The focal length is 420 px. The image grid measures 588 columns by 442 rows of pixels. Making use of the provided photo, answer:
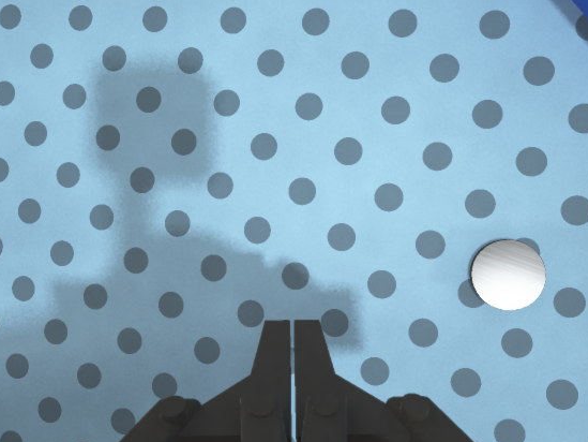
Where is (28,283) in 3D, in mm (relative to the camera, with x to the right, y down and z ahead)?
(-108, 25, 168)

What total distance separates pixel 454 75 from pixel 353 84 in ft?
0.116

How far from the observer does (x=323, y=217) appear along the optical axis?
0.155 metres

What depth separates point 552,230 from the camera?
0.146 meters

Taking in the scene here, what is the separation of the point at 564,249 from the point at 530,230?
13 millimetres

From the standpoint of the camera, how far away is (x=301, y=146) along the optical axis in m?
0.156

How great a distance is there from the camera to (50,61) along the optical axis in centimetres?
16.8

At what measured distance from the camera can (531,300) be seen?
144mm

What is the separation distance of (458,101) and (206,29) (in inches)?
3.86

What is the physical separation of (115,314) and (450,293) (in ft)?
0.417

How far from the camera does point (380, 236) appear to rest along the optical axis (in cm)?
15.2

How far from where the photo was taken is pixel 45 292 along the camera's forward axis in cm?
16.7

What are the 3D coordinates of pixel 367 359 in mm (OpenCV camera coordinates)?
(27, 50, 152)

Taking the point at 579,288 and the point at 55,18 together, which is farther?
the point at 55,18

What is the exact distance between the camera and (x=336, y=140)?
0.507 ft
